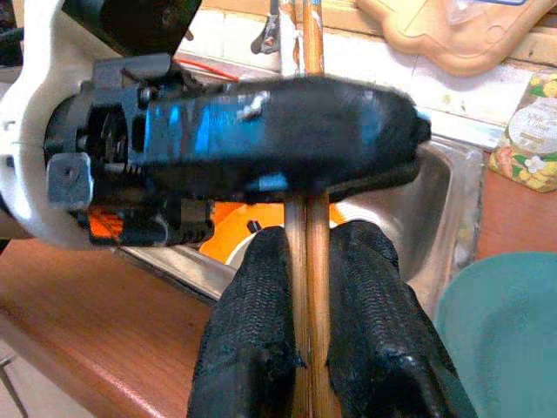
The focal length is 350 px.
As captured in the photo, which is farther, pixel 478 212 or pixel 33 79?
pixel 478 212

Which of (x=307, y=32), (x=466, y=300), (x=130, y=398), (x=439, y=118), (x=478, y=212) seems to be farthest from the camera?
(x=439, y=118)

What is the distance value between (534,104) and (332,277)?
44.0 cm

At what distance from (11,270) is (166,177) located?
0.213 meters

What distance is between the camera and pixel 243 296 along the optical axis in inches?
2.62

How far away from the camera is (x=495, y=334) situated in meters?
0.201

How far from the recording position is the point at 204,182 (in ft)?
0.289

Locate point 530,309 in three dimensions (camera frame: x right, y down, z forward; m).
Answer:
(0.160, 0.066, 0.220)

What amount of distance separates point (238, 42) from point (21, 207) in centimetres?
67.1

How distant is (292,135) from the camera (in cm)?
7.5

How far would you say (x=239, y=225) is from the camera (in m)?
0.472

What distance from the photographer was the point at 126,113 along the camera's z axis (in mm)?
90

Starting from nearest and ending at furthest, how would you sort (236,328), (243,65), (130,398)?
(236,328) < (130,398) < (243,65)

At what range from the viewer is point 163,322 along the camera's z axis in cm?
20.6

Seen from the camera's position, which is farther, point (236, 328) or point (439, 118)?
point (439, 118)

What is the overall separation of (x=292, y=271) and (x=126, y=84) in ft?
0.225

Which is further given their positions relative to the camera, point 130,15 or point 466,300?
point 466,300

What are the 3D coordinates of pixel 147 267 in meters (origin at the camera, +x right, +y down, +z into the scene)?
(-0.092, 0.044, 0.246)

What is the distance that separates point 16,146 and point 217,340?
0.285 ft

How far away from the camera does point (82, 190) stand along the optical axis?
8.5 centimetres

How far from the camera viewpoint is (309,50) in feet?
0.345

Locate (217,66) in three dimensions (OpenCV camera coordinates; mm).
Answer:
(-123, -280, 705)

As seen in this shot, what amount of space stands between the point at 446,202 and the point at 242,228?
25.1 cm
